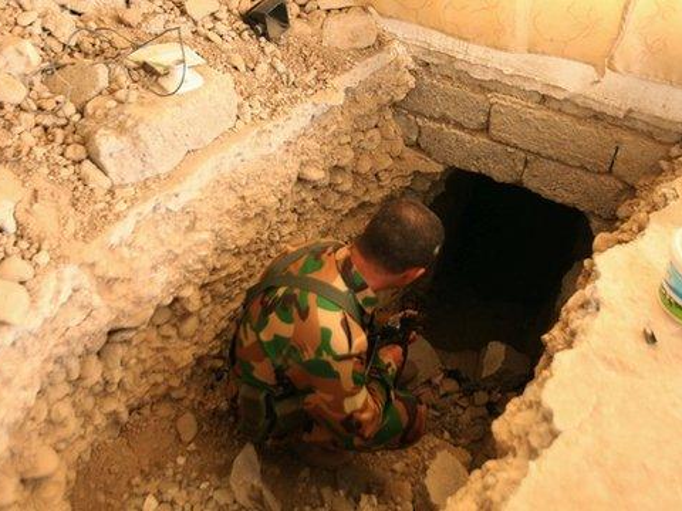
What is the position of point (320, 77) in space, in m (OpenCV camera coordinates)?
(-0.09, -0.81, 2.92)

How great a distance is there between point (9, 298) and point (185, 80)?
101cm

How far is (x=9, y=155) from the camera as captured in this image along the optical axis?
7.10ft

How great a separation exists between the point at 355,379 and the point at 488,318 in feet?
7.53

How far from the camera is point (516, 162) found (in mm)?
3308

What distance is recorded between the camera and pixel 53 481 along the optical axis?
2.27m

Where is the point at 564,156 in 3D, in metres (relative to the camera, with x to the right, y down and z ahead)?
(1.09, -0.48, 3.13)

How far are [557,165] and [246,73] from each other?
5.20ft

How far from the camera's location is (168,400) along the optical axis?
2.76 meters

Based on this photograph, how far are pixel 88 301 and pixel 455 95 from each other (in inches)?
79.9

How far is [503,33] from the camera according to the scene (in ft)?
9.50

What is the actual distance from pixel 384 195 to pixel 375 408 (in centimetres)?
134

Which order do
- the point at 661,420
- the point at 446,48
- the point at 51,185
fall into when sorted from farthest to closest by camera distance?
the point at 446,48 → the point at 51,185 → the point at 661,420

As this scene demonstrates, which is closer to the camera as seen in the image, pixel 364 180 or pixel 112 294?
pixel 112 294

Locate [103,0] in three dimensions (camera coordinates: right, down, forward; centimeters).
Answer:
(-97, -103, 261)

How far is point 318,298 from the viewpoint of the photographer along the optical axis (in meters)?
2.37

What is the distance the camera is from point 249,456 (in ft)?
8.96

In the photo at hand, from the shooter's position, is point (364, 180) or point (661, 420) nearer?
point (661, 420)

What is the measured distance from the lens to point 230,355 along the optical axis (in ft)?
8.91

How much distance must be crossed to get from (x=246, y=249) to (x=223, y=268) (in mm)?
144

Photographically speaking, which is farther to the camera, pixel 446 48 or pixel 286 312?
pixel 446 48

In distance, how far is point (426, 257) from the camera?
2.35 metres

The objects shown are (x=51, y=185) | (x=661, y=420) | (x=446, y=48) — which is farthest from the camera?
(x=446, y=48)
